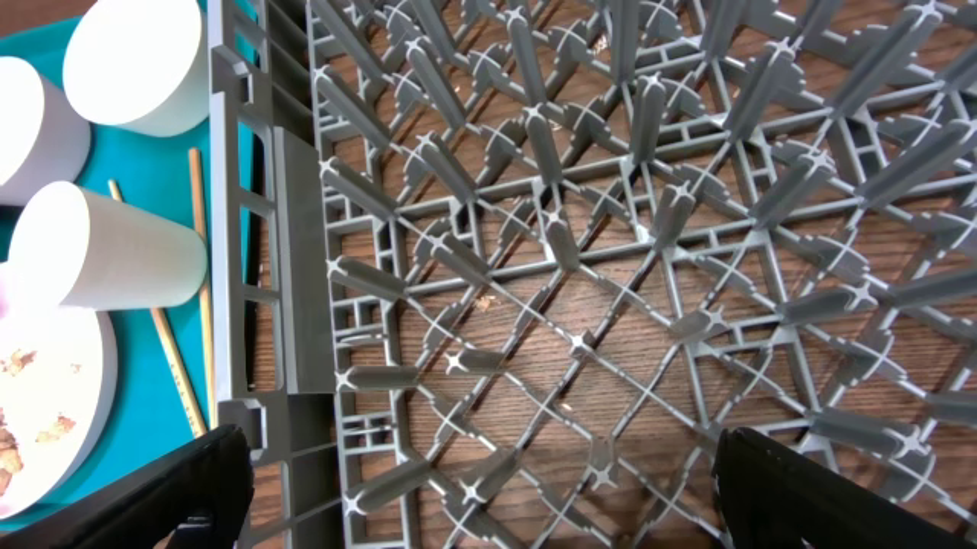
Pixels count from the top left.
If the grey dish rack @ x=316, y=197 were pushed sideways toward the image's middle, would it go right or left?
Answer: Right
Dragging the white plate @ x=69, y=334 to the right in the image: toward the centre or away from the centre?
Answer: Toward the centre
